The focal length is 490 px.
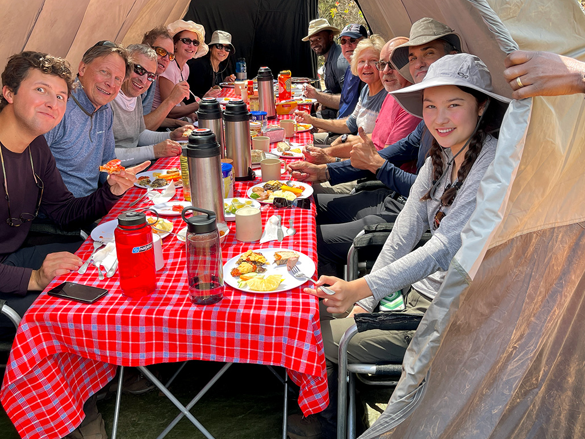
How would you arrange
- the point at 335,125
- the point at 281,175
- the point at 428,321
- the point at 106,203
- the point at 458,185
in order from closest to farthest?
the point at 428,321, the point at 458,185, the point at 106,203, the point at 281,175, the point at 335,125

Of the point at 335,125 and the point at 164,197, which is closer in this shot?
the point at 164,197

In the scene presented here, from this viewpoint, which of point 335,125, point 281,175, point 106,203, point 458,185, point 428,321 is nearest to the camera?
point 428,321

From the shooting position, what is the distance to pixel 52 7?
11.6 feet

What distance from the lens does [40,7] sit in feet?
10.9

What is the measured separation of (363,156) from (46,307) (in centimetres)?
209

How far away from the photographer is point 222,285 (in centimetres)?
178

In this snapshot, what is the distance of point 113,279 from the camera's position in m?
1.91

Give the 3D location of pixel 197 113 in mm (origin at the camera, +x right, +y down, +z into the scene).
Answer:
(-611, -683, 3168)

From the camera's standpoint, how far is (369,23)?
6505mm

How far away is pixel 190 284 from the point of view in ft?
5.68

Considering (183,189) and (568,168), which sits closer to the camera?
(568,168)

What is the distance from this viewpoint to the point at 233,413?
8.58 ft

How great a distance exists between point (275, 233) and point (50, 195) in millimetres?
1395

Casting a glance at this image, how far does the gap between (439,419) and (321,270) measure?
1.62m

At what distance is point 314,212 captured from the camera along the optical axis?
2.62 meters

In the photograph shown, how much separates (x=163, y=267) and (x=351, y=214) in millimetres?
1923

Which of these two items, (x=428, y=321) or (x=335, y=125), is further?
(x=335, y=125)

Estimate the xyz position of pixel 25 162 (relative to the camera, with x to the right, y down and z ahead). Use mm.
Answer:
(-1362, -290, 2477)

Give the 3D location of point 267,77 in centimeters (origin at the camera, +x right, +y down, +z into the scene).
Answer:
(-25, -142, 490)

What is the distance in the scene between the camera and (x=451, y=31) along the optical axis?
2.88 metres

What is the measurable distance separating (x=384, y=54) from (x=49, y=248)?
2.67m

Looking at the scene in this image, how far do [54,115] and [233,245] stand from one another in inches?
45.5
